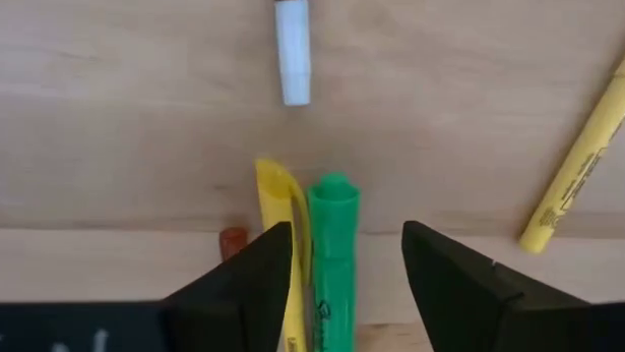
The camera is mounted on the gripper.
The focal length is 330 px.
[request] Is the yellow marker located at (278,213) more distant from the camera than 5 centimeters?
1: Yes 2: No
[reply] 1
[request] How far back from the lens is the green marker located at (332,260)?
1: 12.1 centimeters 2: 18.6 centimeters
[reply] 1
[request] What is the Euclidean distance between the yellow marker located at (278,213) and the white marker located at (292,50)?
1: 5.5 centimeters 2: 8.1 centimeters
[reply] 1
